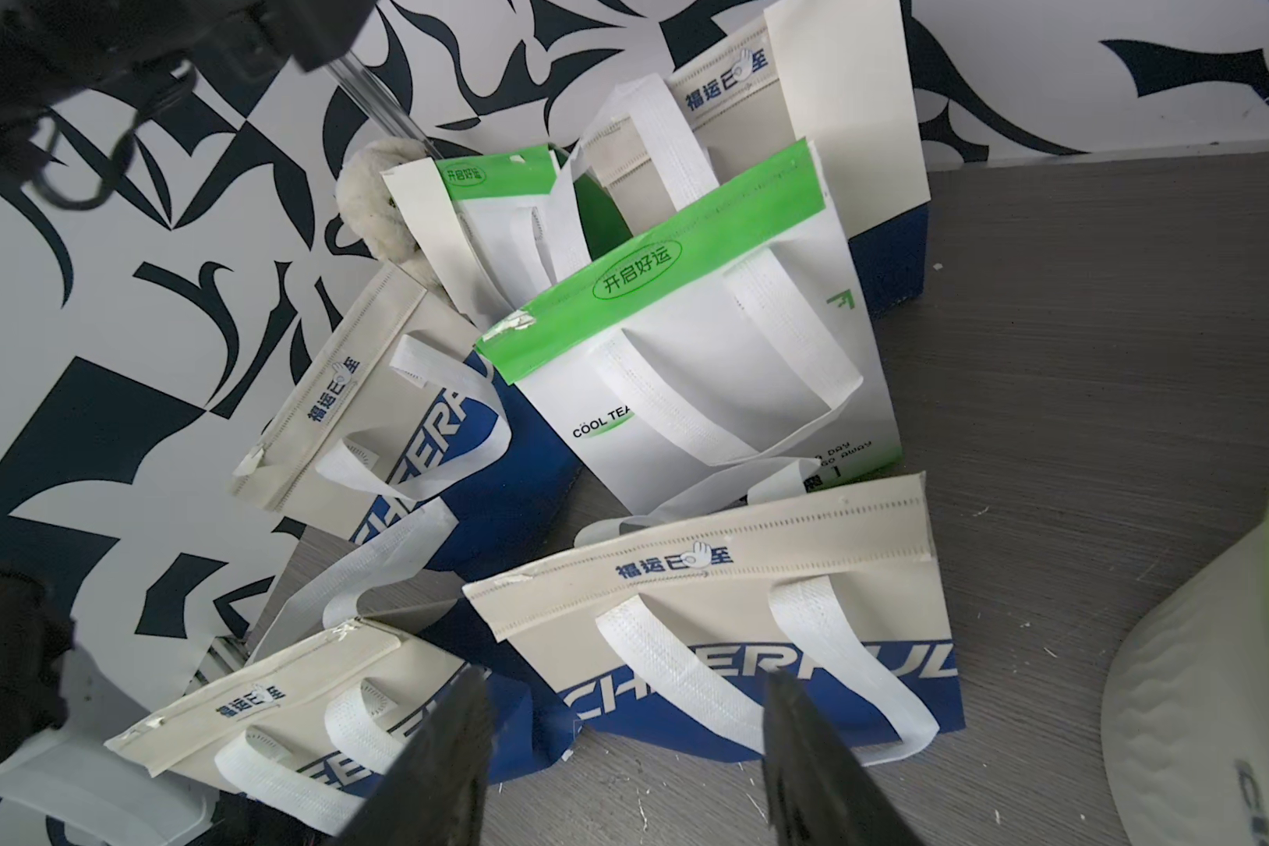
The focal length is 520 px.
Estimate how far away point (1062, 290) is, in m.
0.420
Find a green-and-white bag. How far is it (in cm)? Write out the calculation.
Position in the image: (696, 359)
Edges: (575, 451), (861, 293)
Apparent size = sqrt((861 - 575)^2 + (451 - 293)^2) = 327 px
Real size ≈ 17.4 cm
Distance from the camera = focal length * real size / apparent size = 520 * 17.4 / 327 = 27.7 cm
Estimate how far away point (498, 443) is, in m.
0.455
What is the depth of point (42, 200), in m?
0.538
